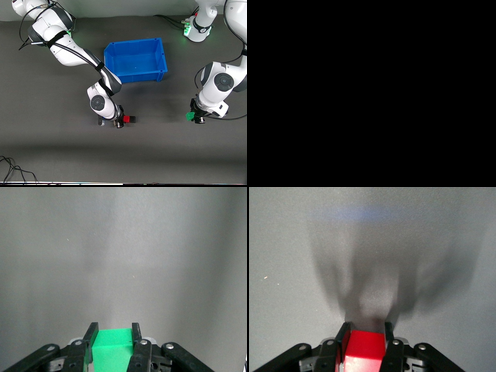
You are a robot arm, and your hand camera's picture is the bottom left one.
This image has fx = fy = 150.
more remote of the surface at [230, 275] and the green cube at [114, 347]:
the surface at [230, 275]
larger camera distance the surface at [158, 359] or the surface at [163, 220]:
the surface at [163, 220]
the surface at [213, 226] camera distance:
30.6cm
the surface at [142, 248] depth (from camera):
29.1cm
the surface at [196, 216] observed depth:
29.7cm
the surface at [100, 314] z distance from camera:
30.0cm
